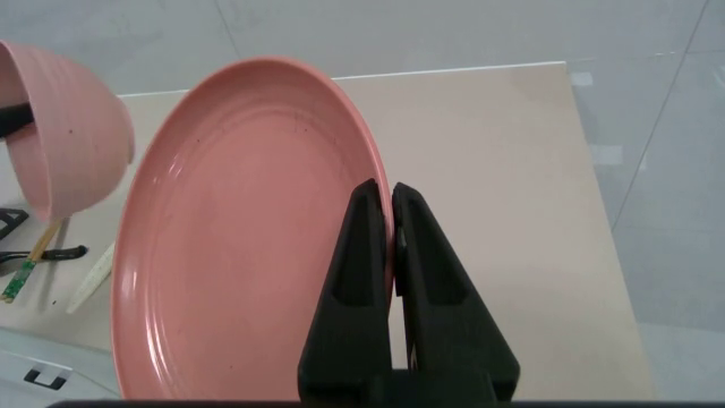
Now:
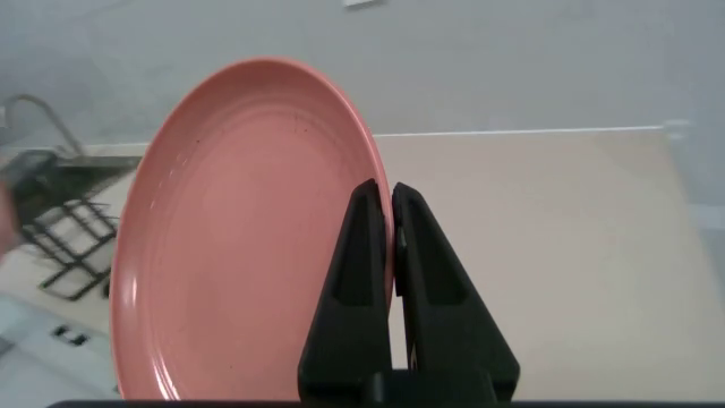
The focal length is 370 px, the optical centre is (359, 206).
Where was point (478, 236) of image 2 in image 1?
[391, 177]
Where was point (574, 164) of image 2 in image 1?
[484, 101]
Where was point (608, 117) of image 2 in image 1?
[516, 53]
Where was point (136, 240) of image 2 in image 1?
moved
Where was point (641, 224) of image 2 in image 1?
[541, 154]
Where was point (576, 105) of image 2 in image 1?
[486, 42]
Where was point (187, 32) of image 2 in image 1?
out of view
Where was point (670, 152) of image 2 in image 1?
[568, 85]
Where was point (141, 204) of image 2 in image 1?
moved
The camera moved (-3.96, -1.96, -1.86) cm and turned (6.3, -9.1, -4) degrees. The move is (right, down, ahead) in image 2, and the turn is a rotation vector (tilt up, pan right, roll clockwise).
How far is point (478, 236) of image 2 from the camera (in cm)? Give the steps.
Match in image 1: (391, 177)
Lens distortion: small
Without the rotation = (391, 177) rotated by (-6.3, 9.1, 4) degrees = (452, 222)
Disparity in x = 452 - 478 = -26 px
Pixels from centre = 452 - 359 = 93 px
Depth = (focal length · move right - pixels from centre · move ahead) / disparity = (370 · (-3.96) - 93 · (-1.86)) / (-26) = (-1465.2 - (-172.98)) / (-26) = -1292.22 / (-26) = 49.7 cm
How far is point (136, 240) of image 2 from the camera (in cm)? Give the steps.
Match in image 1: it moved, so can't triangulate
Depth ≈ 18.6 cm
